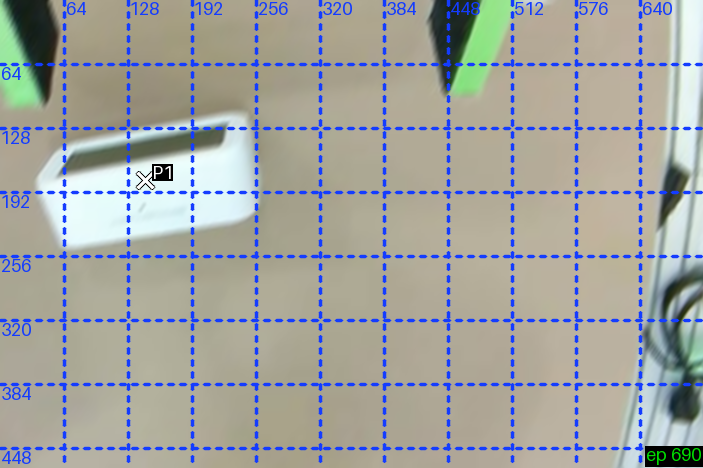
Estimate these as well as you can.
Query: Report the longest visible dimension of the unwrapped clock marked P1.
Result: 5.4 in or so.
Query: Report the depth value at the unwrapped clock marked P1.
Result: Somewhere near 16.6 in.
